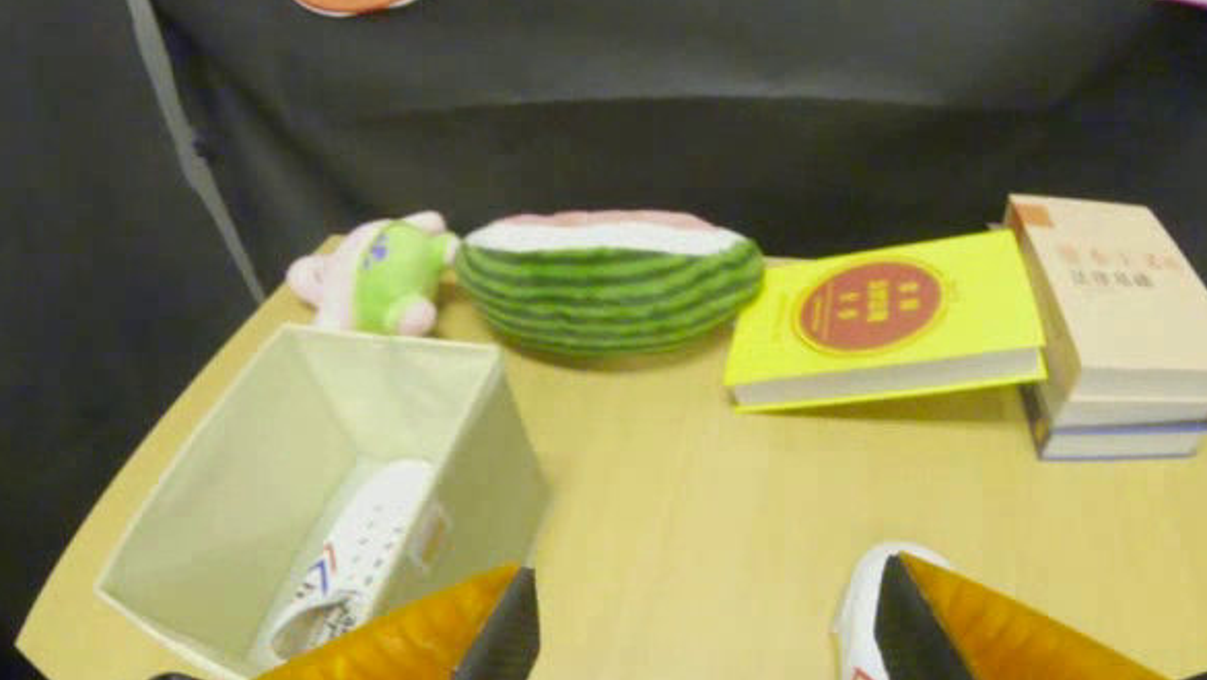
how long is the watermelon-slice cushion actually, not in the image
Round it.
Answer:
28 centimetres
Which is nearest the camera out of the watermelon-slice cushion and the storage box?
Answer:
the storage box
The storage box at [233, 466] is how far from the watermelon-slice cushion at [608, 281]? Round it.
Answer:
35 centimetres
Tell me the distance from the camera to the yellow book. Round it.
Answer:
54 centimetres
